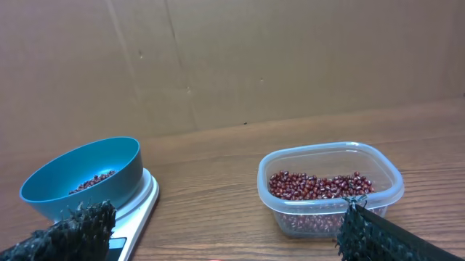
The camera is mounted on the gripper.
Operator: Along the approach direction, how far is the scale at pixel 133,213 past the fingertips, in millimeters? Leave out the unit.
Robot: 199
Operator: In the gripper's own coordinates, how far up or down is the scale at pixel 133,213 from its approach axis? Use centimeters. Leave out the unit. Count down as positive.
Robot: +19.4
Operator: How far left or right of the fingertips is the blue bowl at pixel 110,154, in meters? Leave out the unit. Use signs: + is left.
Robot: +0.226
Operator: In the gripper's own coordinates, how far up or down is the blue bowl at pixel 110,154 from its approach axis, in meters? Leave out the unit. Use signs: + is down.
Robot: +0.154
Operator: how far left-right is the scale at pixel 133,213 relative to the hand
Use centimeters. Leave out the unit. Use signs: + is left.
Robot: +14.9
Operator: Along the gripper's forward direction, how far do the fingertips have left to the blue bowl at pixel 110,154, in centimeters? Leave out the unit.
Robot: 30.6
